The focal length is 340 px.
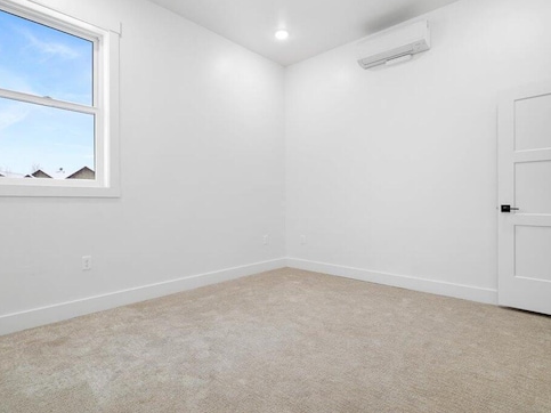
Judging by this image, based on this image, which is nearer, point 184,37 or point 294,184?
point 184,37

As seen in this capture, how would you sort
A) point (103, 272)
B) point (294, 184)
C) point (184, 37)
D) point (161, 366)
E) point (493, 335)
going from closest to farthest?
point (161, 366)
point (493, 335)
point (103, 272)
point (184, 37)
point (294, 184)

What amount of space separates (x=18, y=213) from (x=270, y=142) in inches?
123

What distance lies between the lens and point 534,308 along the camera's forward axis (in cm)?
299

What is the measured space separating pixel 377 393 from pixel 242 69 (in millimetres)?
3989

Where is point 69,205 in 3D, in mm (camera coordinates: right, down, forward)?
(-1774, -6, 2916)

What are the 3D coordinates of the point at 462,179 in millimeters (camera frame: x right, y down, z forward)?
(1905, -275, 3509)

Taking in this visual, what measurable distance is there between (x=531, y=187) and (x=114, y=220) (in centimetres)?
378

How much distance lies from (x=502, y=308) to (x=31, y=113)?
447 centimetres

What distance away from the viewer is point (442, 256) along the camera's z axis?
364 centimetres

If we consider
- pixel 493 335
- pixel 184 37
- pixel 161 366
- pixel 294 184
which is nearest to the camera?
pixel 161 366

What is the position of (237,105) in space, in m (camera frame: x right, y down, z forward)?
(-0.49, -1.31, 4.42)

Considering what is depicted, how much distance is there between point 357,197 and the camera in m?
4.36

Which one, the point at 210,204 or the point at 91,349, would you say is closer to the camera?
the point at 91,349

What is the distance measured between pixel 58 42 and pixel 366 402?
3.64 meters

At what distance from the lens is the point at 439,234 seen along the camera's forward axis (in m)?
3.66

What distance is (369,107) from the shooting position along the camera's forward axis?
166 inches

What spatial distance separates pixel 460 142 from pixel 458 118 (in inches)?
9.9

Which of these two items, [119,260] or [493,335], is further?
[119,260]

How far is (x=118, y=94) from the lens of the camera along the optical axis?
10.5ft

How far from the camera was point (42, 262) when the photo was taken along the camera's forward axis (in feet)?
9.03

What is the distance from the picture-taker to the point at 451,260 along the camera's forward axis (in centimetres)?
358

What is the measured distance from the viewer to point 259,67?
4728 millimetres
